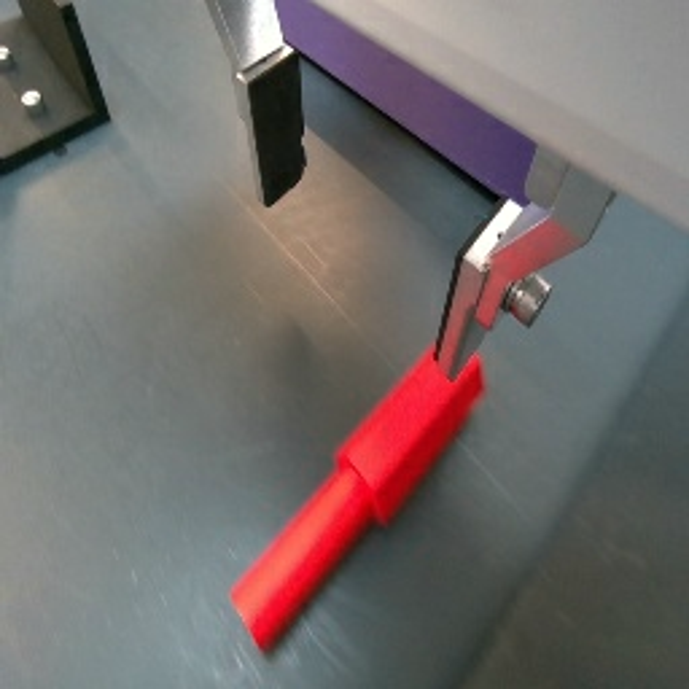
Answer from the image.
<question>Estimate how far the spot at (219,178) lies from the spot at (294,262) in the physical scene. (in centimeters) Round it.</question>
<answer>Just about 6 centimeters.</answer>
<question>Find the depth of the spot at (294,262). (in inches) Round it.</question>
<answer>8 inches or so.</answer>
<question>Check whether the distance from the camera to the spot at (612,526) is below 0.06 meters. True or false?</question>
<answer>false</answer>
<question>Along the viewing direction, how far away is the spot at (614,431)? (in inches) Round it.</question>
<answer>6 inches.</answer>
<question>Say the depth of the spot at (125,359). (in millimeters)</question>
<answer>169 millimeters, roughly.</answer>
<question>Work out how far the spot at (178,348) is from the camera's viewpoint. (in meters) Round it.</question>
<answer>Maybe 0.17 meters.</answer>
